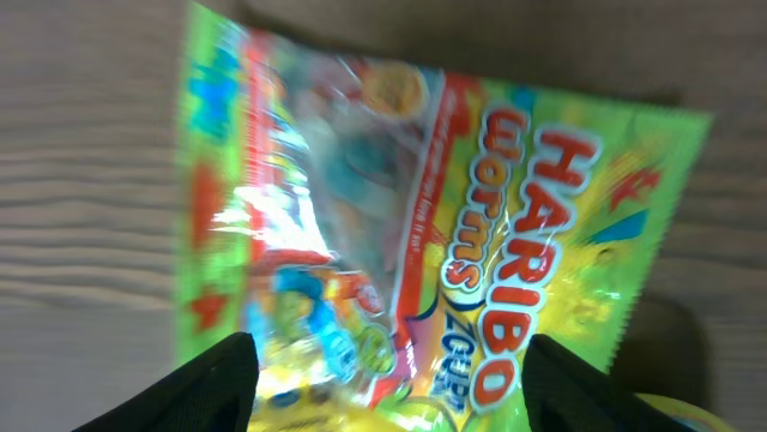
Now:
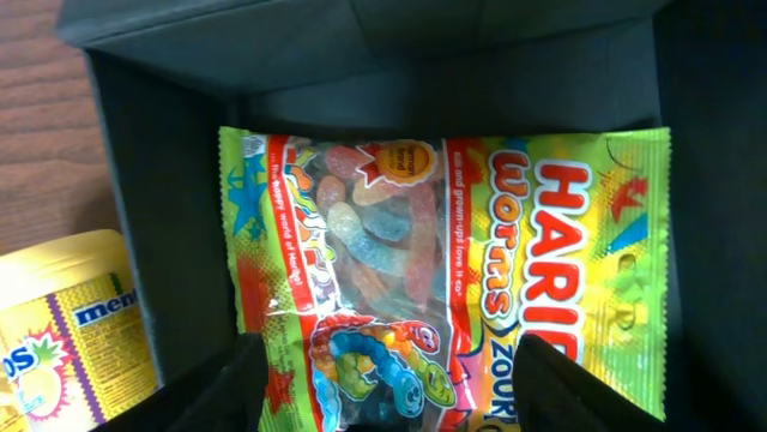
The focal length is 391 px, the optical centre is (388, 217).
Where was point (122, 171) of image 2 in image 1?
out of view
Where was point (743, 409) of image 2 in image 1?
out of view
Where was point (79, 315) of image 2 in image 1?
out of view
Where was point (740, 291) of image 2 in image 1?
out of view
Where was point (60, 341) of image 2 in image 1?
out of view
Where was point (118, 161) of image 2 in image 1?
out of view
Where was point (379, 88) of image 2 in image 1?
out of view
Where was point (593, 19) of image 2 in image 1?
out of view
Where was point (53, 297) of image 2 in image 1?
out of view
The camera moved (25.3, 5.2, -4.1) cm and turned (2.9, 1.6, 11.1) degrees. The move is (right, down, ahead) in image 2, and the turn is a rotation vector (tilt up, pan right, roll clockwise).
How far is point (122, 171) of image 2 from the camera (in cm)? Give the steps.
Same point in image 1: out of view, so can't triangulate
Depth ≈ 11.8 cm
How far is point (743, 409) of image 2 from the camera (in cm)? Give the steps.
Same point in image 1: out of view, so can't triangulate
Depth ≈ 13.5 cm
